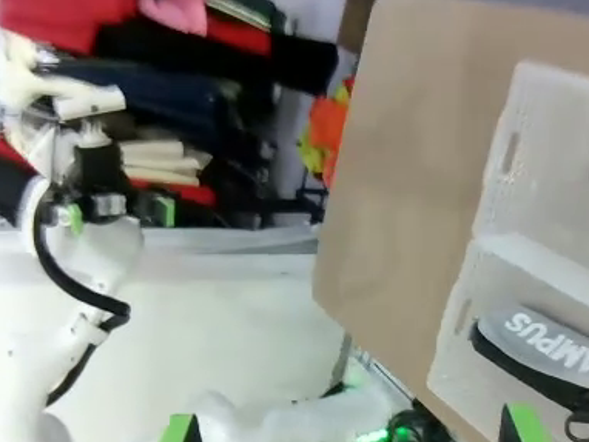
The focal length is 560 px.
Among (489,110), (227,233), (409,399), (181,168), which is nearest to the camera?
(489,110)

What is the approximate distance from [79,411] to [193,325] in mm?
548

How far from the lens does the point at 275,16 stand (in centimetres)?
186.5

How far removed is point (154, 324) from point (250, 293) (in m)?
0.386

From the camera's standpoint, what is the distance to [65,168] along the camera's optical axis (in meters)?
0.634

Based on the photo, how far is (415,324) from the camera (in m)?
0.834

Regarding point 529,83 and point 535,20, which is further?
point 535,20

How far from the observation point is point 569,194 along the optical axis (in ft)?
1.957

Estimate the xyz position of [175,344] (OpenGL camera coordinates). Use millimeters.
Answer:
(-449, -452, -2022)

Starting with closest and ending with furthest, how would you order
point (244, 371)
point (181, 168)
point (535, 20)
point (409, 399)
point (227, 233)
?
1. point (535, 20)
2. point (409, 399)
3. point (181, 168)
4. point (244, 371)
5. point (227, 233)

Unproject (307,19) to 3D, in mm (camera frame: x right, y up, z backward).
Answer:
(55, 1060, -2820)

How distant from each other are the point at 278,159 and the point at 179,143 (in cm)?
120.8

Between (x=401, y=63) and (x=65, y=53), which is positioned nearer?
(x=401, y=63)

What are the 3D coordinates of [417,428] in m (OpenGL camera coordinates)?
(0.226, -0.388, -0.979)

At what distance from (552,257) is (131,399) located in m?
1.788

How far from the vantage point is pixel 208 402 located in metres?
0.976

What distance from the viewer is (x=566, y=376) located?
50.2 cm

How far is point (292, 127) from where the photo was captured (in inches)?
118.27

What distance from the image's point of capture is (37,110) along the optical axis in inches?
68.00

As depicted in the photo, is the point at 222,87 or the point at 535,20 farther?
the point at 222,87

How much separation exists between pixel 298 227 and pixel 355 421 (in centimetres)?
168.9

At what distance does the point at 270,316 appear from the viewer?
220.2 centimetres

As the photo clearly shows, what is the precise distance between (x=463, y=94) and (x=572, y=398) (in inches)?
17.60
